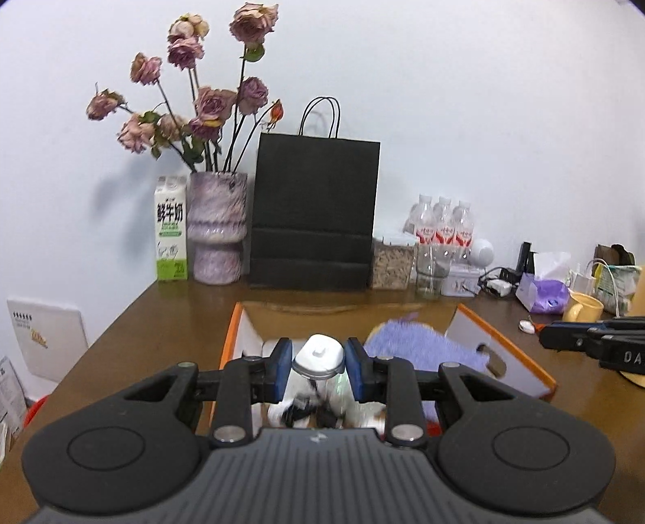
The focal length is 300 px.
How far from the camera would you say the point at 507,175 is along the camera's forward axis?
0.764 meters

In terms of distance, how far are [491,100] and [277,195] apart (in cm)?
68.2

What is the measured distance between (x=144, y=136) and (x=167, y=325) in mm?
337

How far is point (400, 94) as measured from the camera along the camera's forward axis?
67.5 centimetres

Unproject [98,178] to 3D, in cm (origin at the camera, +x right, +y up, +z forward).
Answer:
(-60.3, 23.2, 63.5)

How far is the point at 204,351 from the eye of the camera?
38.9 centimetres

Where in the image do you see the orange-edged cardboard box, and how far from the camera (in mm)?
(499, 338), 338 mm

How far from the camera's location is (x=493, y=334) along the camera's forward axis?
1.150 feet

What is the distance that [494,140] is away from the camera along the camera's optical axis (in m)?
0.731

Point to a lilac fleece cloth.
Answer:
[419,344]

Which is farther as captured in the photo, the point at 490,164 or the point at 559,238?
the point at 559,238

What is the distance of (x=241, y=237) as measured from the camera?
0.631 m

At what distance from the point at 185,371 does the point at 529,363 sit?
1.142ft

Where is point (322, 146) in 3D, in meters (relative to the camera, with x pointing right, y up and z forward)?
(-0.001, 0.240, 0.598)

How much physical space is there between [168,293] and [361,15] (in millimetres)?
828

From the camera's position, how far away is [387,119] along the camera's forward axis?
69.2cm

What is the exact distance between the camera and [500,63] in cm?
66.2

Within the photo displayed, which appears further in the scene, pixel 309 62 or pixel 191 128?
pixel 309 62

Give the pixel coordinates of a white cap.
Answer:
(318, 357)

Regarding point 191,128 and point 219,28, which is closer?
point 191,128
